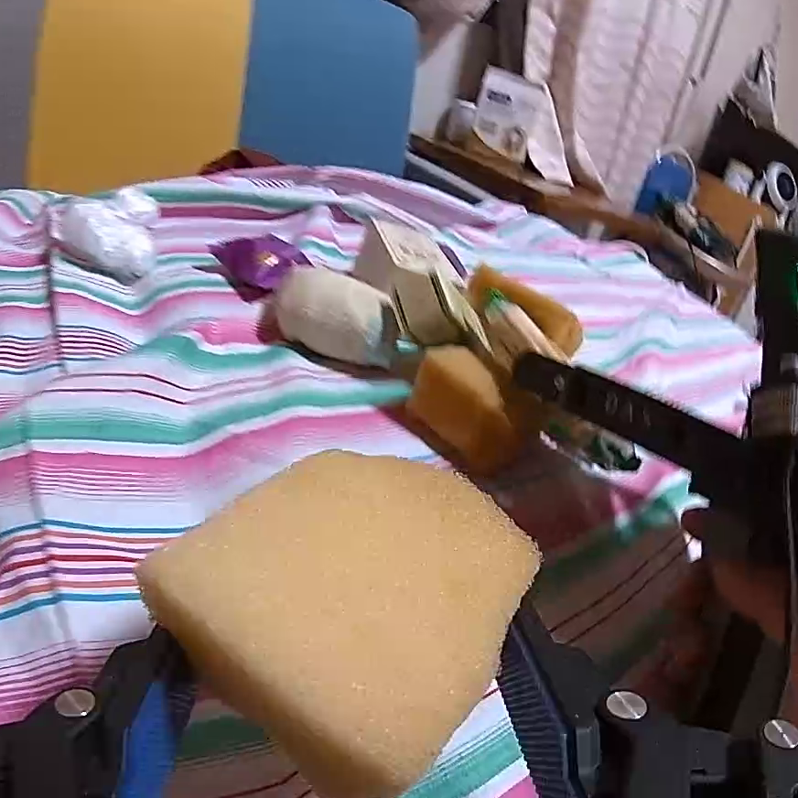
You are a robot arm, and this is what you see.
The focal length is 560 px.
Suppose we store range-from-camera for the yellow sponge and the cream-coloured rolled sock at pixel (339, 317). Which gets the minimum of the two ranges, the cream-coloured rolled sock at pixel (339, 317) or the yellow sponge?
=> The yellow sponge
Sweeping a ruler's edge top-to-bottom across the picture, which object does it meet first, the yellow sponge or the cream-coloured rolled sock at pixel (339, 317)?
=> The cream-coloured rolled sock
